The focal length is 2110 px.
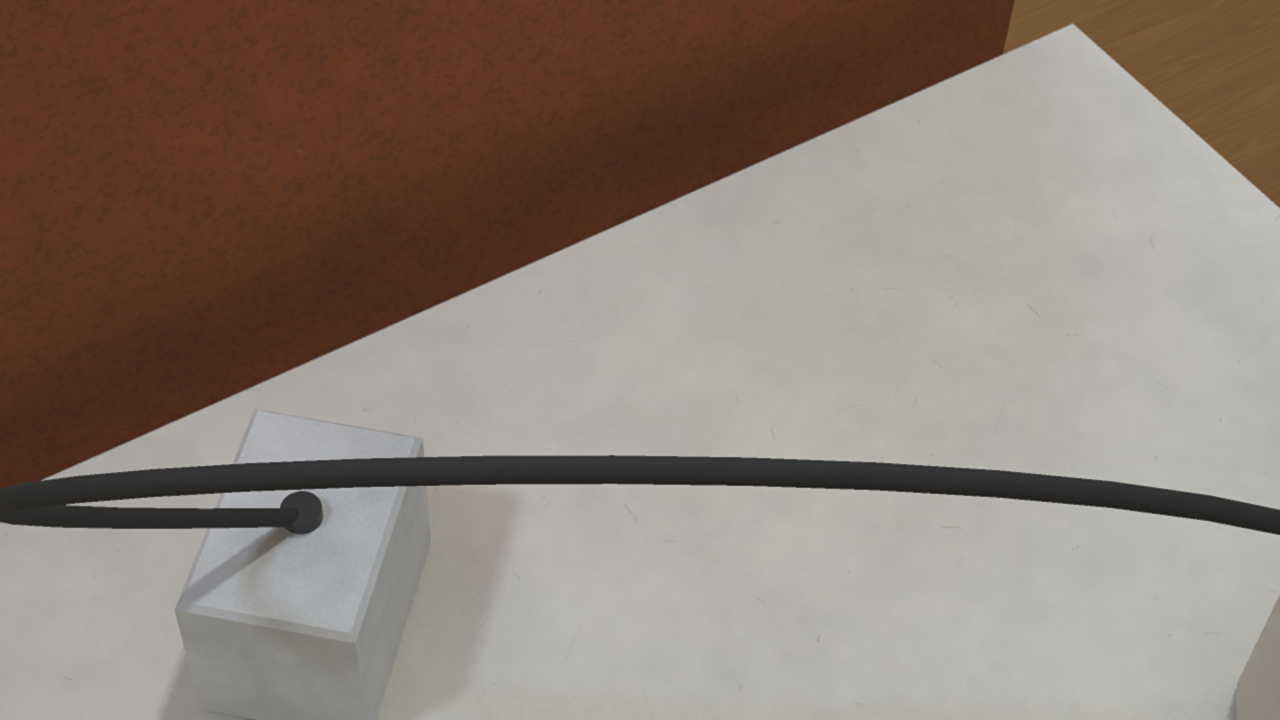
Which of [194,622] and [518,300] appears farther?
[518,300]

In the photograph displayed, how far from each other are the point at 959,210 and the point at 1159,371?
10.4 centimetres

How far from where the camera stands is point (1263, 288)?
2.648ft

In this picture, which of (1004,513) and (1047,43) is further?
(1047,43)

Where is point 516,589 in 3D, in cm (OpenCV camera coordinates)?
(-4.2, 7.7, 70.9)

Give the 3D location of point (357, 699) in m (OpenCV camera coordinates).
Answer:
(-0.087, 0.105, 0.650)

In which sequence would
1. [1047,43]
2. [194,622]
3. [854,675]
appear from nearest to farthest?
[194,622] < [854,675] < [1047,43]

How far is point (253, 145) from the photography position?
74.6cm

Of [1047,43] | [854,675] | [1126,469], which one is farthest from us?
[1047,43]

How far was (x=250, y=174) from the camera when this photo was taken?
29.73 inches

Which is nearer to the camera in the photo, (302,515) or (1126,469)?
(302,515)

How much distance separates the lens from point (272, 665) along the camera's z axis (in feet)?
2.113

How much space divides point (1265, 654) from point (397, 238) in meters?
0.363

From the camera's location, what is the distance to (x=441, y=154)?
2.642 ft

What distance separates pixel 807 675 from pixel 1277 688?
0.149 meters

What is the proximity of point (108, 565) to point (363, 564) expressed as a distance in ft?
0.390

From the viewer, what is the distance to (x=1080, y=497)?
0.457m

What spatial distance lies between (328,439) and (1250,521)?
30.4 centimetres

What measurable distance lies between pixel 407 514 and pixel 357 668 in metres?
0.057

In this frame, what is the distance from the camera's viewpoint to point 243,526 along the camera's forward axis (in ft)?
2.051

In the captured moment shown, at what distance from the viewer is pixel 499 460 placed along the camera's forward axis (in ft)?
1.405

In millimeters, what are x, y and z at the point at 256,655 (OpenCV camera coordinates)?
(-117, 90, 641)

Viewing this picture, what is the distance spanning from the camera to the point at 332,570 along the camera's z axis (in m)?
0.638
